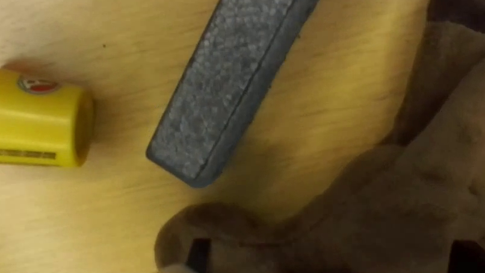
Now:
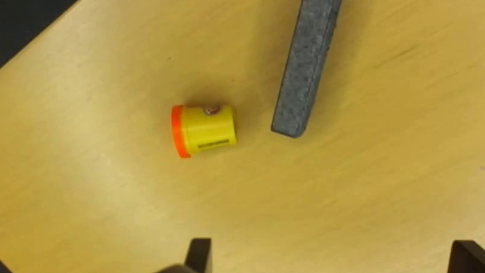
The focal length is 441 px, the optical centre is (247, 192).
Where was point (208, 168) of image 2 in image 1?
[24, 202]
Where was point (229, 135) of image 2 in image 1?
[59, 147]
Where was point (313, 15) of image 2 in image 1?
out of view
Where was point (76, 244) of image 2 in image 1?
out of view
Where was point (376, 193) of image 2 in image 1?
out of view
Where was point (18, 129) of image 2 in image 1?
out of view
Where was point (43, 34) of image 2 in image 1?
out of view
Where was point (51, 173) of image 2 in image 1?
out of view
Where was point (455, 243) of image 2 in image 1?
on the gripper
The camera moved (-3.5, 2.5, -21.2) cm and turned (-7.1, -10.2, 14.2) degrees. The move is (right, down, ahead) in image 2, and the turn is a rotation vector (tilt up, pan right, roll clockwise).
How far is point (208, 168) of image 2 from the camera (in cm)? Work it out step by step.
Same point in image 1: (24, 202)
Lens distortion: small
Without the rotation = (24, 202) rotated by (7.1, 10.2, -14.2) degrees = (117, 190)
Disparity in x = 117 − 208 = -91 px
Pixels from centre = 117 − 247 = -130 px
Depth = (focal length × move right − pixels from centre × move ahead) ÷ disparity = (441 × (-3.5) − (-130) × (-21.2)) ÷ (-91) = (-1543.5 − 2756) ÷ (-91) = -4299.5 ÷ (-91) = 47.2 cm
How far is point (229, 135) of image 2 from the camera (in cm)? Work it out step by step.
Same point in image 1: (59, 147)
Lens distortion: small
Without the rotation = (59, 147) rotated by (7.1, 10.2, -14.2) degrees = (132, 132)
Disparity in x = 132 − 229 = -97 px
Pixels from centre = 132 − 247 = -115 px
Depth = (focal length × move right − pixels from centre × move ahead) ÷ disparity = (441 × (-3.5) − (-115) × (-21.2)) ÷ (-97) = (-1543.5 − 2438) ÷ (-97) = -3981.5 ÷ (-97) = 41.0 cm
